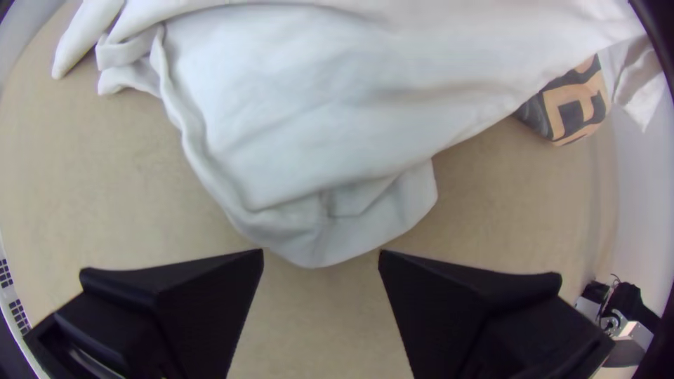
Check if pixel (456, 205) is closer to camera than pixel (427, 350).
Nope.

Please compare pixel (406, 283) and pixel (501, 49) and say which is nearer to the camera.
Pixel (406, 283).

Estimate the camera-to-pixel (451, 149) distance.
15 cm.

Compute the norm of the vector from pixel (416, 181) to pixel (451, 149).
4 cm.

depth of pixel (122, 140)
13 cm.

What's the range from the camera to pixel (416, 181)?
13 cm.

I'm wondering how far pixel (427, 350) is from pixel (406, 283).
3 cm.

